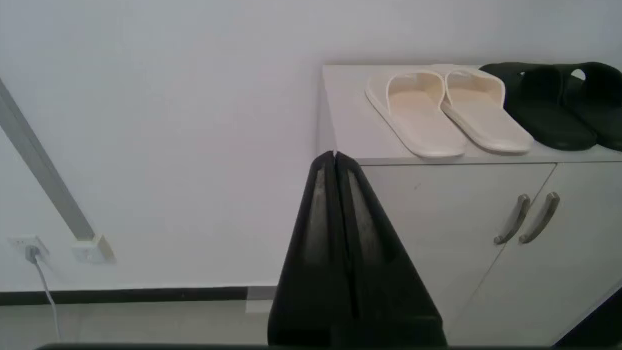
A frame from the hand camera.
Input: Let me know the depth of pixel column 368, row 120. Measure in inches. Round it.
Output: Roughly 14 in.
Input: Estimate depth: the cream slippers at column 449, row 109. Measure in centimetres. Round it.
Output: Estimated at 36 cm.
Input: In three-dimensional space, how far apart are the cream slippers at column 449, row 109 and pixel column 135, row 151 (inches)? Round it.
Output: I'd say 20 in.
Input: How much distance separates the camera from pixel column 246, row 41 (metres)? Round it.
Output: Around 0.47 m.
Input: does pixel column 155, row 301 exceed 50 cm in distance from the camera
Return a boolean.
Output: True
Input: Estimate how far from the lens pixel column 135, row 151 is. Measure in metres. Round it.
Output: 0.56 m from the camera.
